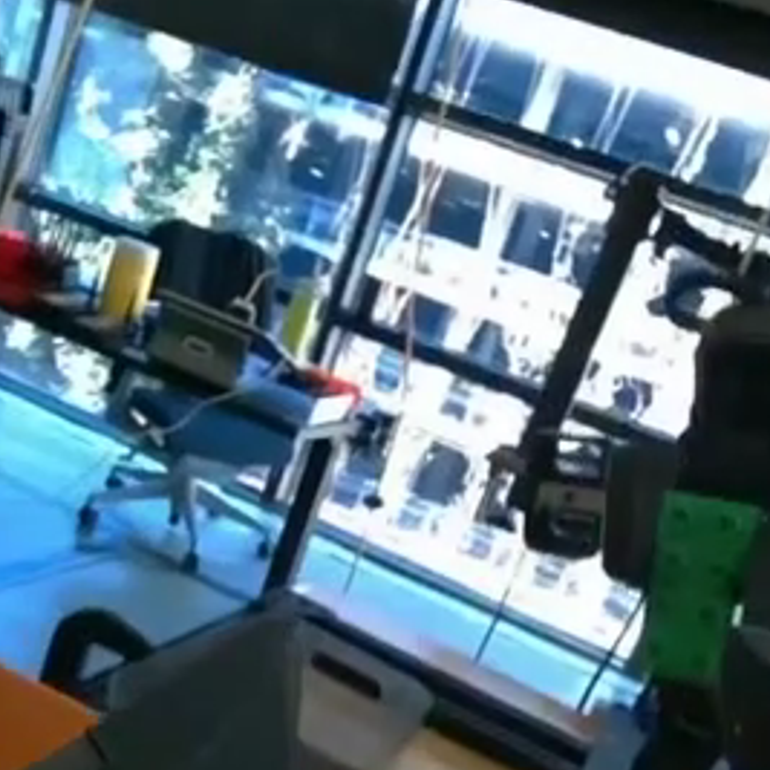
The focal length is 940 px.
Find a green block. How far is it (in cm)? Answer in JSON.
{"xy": [705, 526], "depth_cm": 39.2}
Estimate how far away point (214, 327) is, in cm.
215.5
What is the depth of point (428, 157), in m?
3.55
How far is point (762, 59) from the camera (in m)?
3.18
